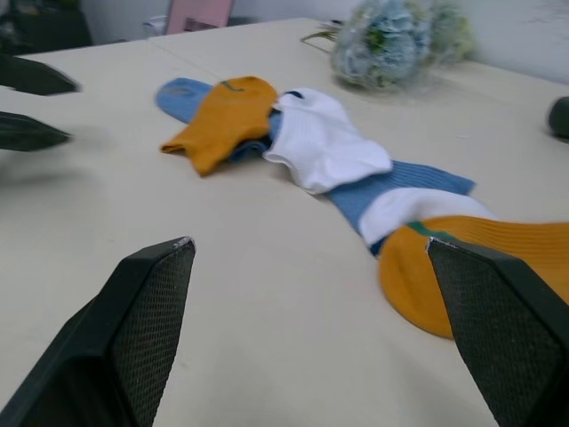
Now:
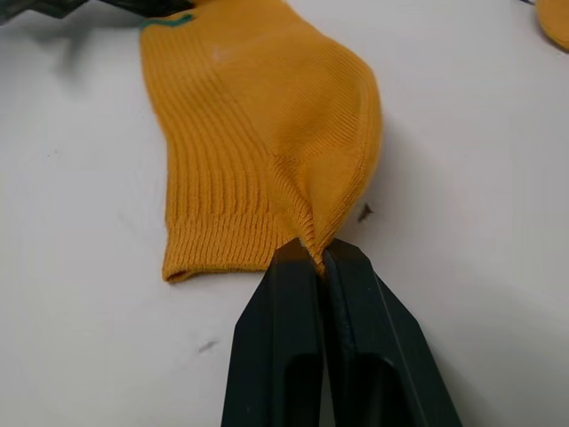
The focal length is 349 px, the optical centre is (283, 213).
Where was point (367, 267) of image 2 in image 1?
on the gripper
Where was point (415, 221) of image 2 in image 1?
out of view
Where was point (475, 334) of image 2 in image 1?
out of view
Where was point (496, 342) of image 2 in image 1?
out of view
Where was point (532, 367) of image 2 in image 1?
out of view
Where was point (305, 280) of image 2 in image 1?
on the gripper
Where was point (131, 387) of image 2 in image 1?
out of view
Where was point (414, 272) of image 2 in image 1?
out of view
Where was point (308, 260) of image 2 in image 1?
on the gripper
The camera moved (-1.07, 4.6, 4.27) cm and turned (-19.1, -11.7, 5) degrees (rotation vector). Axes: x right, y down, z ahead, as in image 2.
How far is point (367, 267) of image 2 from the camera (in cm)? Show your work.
Same point in image 1: it moves with the camera, so can't triangulate
Estimated depth: about 7.8 cm
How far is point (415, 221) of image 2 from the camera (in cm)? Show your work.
Same point in image 1: out of view, so can't triangulate
Estimated depth: about 10.3 cm
